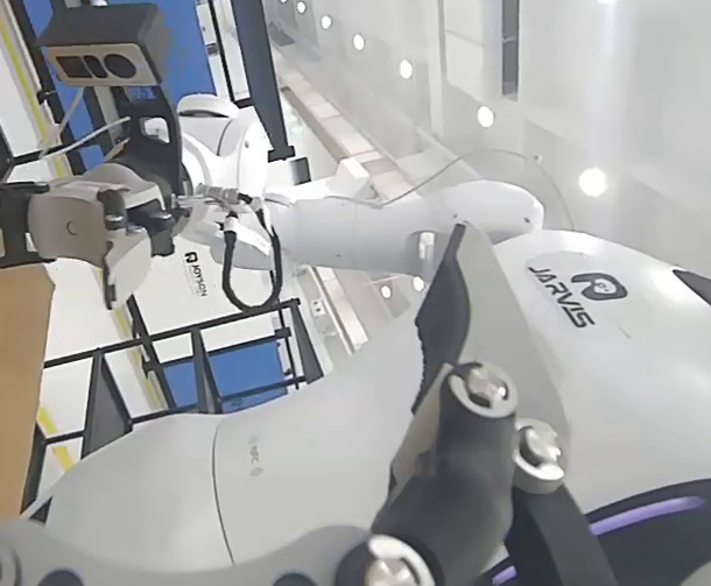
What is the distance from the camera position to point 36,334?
0.377 m

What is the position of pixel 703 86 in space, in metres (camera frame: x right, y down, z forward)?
(2.536, -1.531, 4.688)

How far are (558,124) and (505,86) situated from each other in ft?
1.949

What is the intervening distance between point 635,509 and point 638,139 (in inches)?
213.05

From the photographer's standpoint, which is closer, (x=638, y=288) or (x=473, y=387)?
(x=473, y=387)

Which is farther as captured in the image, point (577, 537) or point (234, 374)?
point (234, 374)

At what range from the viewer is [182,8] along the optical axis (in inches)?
107.80

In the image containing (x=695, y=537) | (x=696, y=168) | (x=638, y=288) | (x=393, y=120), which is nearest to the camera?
(x=695, y=537)

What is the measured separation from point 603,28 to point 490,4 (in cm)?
98.8

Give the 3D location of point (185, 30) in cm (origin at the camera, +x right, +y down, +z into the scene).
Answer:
(-87.9, -143.4, 281.7)

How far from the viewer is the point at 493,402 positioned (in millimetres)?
87

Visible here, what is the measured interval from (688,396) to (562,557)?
367 mm

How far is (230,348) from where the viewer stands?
385.5 centimetres

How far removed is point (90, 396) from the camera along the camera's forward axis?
1621mm

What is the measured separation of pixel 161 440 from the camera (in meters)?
0.539

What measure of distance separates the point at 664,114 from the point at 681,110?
0.395 feet

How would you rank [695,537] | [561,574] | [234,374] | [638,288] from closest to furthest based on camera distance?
[561,574], [695,537], [638,288], [234,374]

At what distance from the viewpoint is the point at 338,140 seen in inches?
253.52

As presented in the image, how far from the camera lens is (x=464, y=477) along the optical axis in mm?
78

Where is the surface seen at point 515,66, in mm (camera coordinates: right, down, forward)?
(1489, -2099, 5537)

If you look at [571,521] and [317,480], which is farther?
[317,480]

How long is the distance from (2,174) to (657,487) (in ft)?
4.475

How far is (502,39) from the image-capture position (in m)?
5.417
